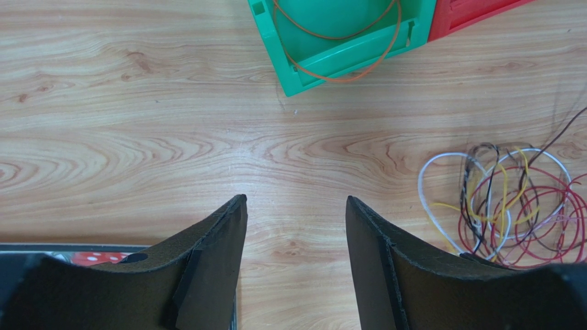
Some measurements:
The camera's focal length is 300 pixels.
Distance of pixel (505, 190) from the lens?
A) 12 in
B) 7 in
A
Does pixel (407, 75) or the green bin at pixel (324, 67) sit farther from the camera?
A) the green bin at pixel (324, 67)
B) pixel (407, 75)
B
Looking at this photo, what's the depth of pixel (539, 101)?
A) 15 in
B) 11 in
B
